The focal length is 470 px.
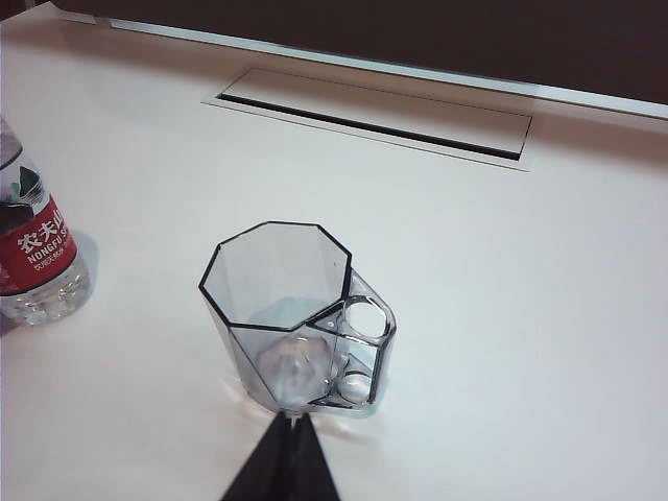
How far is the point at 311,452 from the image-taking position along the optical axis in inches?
3.39

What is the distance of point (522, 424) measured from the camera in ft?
0.969

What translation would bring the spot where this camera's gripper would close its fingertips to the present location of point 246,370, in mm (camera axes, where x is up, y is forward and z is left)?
(-29, 163, 42)

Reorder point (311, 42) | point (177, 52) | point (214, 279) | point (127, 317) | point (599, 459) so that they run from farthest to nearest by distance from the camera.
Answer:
point (177, 52), point (311, 42), point (127, 317), point (599, 459), point (214, 279)

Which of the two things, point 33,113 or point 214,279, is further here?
point 33,113

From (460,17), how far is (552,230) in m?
0.282

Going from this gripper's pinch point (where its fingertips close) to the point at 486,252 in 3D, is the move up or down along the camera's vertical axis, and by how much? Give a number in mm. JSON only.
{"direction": "up", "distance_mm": 35}

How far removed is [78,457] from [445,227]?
0.323 meters

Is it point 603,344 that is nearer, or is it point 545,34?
point 603,344

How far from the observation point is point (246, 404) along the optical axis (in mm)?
309

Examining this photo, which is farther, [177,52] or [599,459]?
[177,52]

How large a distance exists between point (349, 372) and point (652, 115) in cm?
48.6

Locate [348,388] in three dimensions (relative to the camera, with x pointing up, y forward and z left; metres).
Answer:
(-0.088, 0.298, -0.005)

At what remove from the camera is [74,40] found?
2.487ft

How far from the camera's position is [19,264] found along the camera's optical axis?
1.030 ft

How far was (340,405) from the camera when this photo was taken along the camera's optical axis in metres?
0.287

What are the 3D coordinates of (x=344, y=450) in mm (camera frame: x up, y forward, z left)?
(-121, 287, -3)

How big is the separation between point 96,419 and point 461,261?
0.290m

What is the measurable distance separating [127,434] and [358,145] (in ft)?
1.170

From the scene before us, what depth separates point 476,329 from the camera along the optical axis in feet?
1.137

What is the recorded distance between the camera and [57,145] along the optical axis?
1.768 ft

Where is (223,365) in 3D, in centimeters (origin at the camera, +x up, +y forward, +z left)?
(-8.1, 33.0, 8.1)

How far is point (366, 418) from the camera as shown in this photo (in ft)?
0.986

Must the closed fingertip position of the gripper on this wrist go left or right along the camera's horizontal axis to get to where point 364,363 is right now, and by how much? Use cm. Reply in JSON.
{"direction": "right", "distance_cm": 2.5}

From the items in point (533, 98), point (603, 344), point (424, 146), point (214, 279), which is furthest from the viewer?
point (533, 98)

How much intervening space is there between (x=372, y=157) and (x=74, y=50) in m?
0.533

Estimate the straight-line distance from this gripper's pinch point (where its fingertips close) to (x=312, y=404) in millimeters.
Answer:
211
